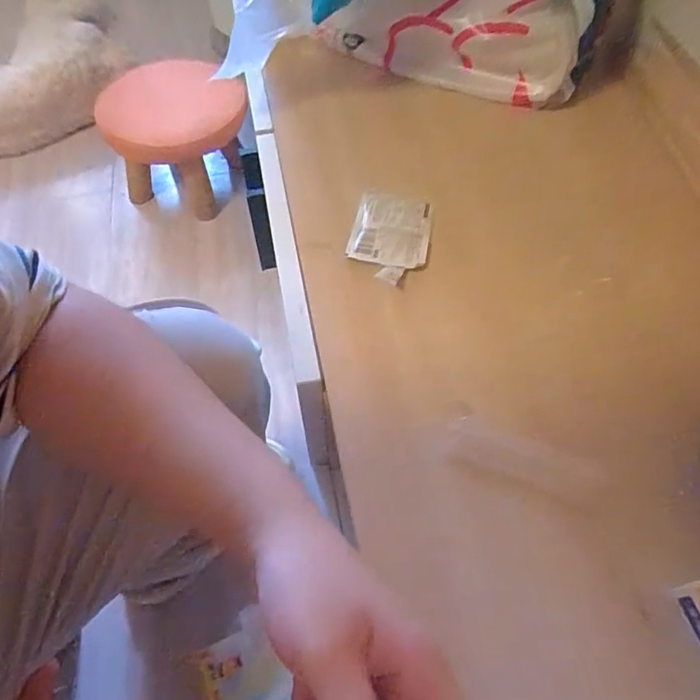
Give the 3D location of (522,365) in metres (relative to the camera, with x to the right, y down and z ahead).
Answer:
(0.123, 0.011, 0.390)

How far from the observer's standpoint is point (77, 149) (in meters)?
1.213

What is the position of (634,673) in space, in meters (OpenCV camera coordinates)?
(0.153, 0.175, 0.296)

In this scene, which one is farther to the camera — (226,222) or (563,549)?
(226,222)

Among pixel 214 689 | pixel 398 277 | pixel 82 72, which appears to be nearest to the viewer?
pixel 398 277

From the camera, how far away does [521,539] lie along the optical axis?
328mm

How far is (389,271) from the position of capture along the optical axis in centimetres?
42.2

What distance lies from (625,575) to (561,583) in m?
0.036

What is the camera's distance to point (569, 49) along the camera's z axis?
49.4 centimetres

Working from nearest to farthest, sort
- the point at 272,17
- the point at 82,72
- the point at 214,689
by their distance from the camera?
the point at 272,17, the point at 214,689, the point at 82,72

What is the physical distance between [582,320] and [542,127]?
240 millimetres

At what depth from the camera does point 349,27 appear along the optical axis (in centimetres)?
58.4

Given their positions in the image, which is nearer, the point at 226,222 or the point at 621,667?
the point at 621,667

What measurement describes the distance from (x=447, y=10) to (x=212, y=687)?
800mm

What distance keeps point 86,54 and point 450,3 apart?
110.5 centimetres

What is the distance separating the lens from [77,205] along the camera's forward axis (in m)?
1.138

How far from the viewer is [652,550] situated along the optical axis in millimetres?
322

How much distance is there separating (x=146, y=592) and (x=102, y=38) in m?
1.310

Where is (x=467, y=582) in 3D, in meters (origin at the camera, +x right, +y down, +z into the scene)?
(0.070, 0.138, 0.322)

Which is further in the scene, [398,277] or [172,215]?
[172,215]

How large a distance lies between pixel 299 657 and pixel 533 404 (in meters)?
0.237

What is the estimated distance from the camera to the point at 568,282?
42.3 centimetres

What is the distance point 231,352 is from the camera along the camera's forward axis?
43.2 centimetres
